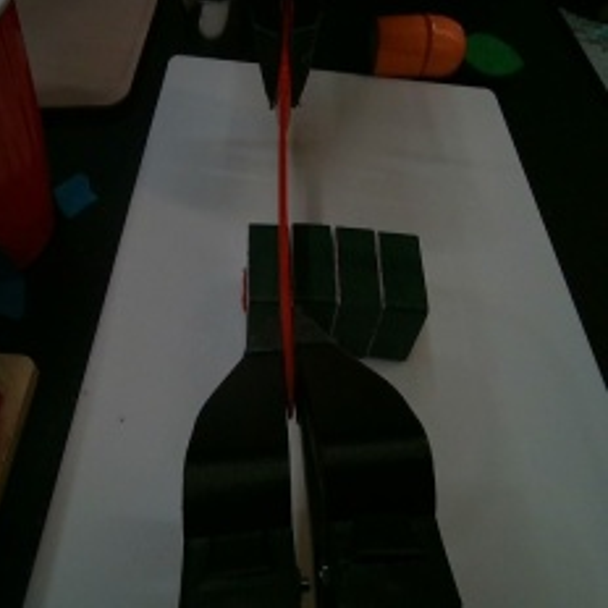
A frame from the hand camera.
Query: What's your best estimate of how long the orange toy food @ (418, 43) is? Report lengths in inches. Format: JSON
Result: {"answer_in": 3.1}
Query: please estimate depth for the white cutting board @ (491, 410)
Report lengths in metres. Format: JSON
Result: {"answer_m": 0.203}
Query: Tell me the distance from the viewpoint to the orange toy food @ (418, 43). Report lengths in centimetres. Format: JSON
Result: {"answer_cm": 33.3}
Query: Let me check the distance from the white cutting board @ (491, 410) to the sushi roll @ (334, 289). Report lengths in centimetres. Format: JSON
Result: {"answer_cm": 9.8}
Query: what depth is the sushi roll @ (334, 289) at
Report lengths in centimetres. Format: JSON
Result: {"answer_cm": 18.0}
